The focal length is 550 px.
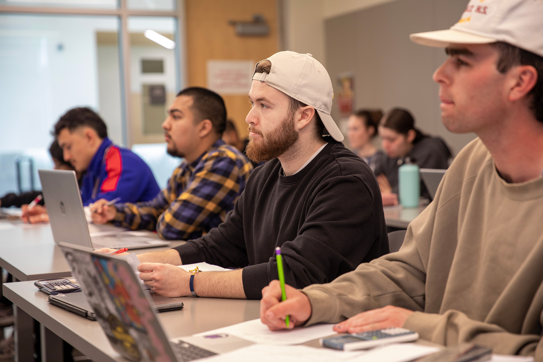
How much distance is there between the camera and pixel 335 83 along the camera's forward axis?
6055 millimetres

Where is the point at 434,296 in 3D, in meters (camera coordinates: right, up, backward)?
(0.34, -0.24, -1.15)

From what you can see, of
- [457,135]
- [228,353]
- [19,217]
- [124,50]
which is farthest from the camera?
[124,50]

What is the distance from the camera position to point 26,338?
2227 mm

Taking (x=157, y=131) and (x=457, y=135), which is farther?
(x=157, y=131)

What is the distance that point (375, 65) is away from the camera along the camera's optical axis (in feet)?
17.8

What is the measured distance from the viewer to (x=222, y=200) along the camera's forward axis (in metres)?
2.29

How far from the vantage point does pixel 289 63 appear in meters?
1.59

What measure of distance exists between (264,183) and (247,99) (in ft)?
14.1

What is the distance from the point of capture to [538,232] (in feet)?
3.14

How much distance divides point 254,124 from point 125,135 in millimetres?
4395

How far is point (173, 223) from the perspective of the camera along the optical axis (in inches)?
88.5

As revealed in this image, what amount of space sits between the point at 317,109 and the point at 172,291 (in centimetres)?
68

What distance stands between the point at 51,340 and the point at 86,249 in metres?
1.29

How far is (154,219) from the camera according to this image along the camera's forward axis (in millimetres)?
2668

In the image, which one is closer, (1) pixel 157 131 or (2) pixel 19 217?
(2) pixel 19 217

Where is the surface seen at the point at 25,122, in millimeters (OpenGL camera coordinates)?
(-2399, 568, -5395)

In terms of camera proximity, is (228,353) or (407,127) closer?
(228,353)

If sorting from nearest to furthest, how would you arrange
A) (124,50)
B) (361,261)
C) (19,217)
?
(361,261)
(19,217)
(124,50)

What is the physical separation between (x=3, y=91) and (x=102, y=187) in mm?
2981

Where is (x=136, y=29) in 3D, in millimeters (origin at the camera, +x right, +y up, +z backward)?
(-1404, 1572, -5730)

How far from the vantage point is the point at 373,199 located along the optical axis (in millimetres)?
1482

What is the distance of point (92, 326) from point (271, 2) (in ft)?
18.2
